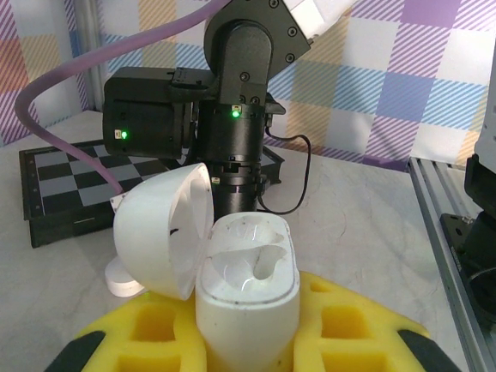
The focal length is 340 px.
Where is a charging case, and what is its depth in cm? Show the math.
Position in the image: (238, 261)
Edge pixels: (147, 181), (291, 340)
Span in pixels = √((291 - 147)² + (340 - 181)²) = 215 px
True span ≈ 4.2 cm
Distance = focal length · true span / span in pixels = 340 · 4.2 / 215 = 6.6 cm
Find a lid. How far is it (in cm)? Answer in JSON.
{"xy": [163, 221], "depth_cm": 6.1}
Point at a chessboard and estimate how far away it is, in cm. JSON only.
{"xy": [66, 195], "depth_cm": 40.7}
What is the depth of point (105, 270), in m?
0.33
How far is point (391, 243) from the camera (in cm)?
44.3
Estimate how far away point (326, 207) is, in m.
0.51
